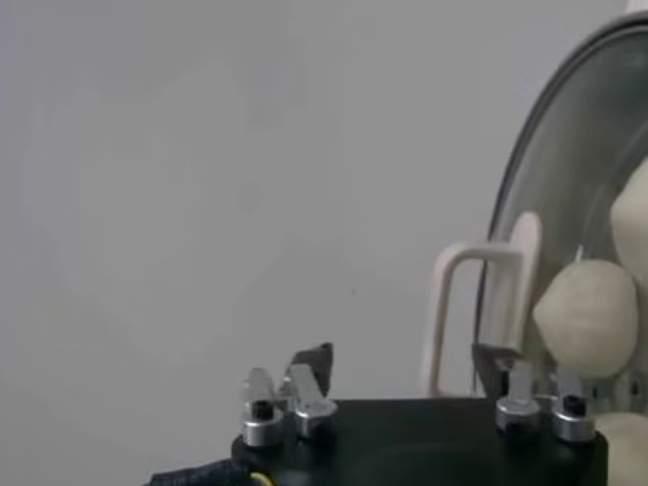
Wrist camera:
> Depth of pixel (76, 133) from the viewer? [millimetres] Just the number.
570
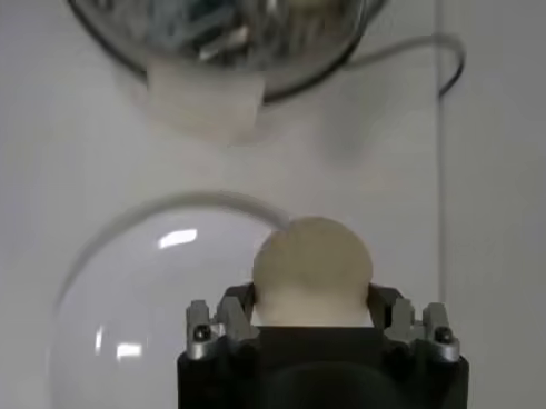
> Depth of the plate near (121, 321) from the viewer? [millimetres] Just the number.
423
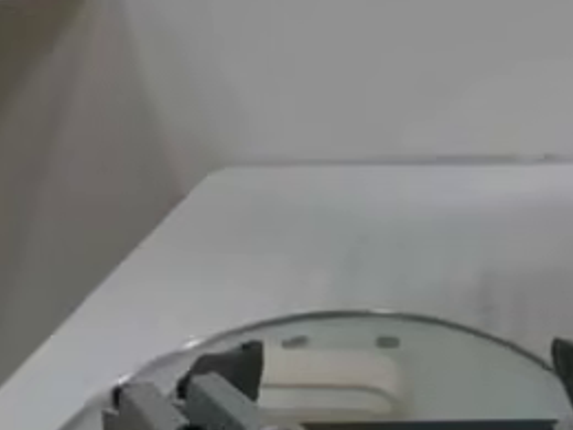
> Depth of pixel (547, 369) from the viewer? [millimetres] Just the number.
378
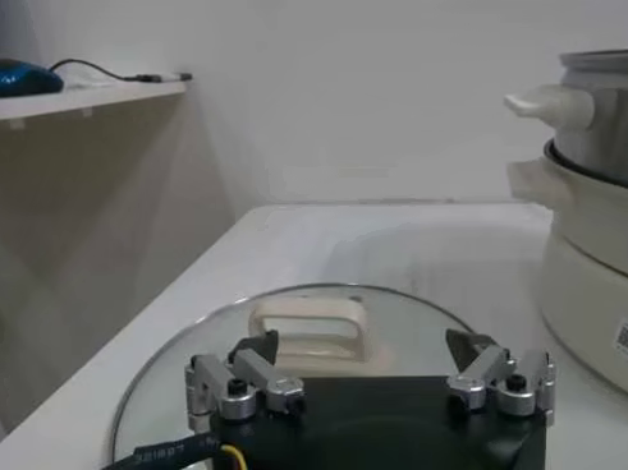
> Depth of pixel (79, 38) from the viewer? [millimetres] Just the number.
693
